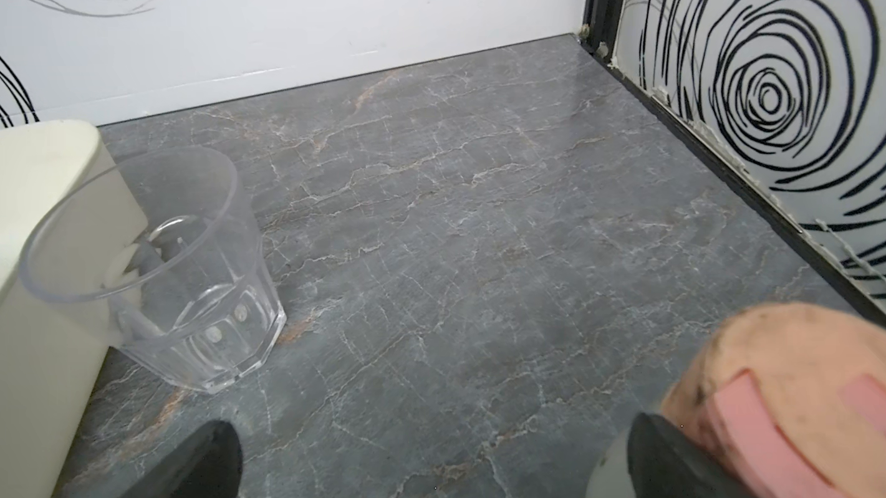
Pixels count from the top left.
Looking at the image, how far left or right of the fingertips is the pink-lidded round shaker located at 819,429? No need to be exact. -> Estimate: 7 cm to the right.
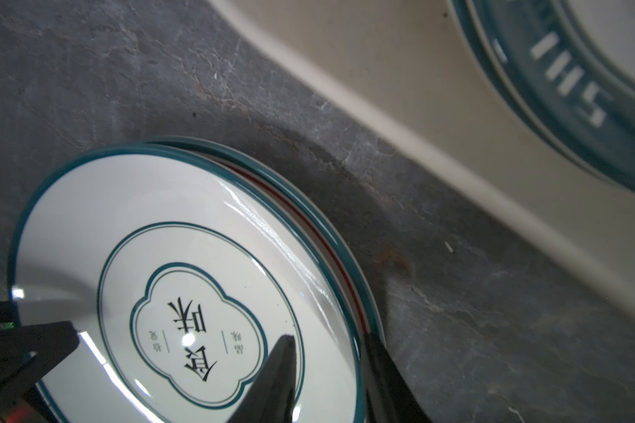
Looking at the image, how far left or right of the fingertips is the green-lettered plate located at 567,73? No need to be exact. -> Estimate: 7 cm to the right.
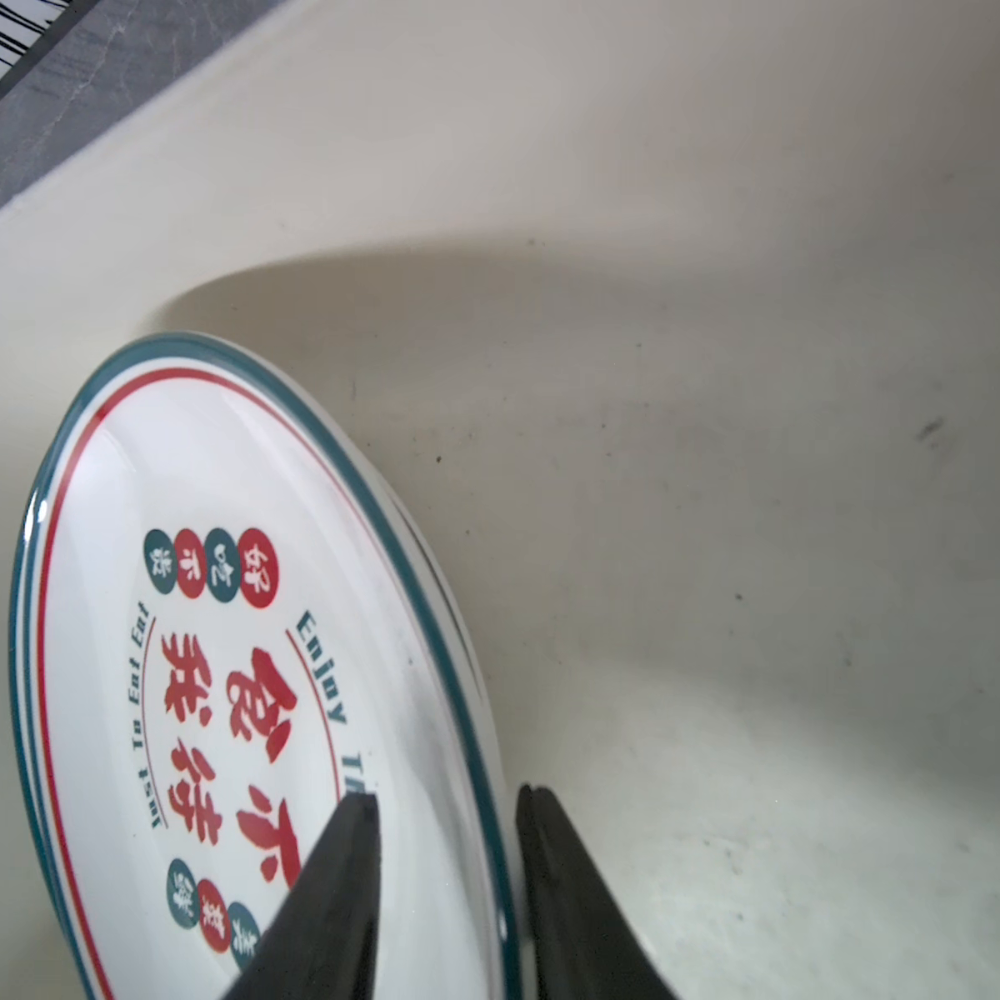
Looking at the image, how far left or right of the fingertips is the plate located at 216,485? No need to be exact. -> Estimate: 6 cm to the left.
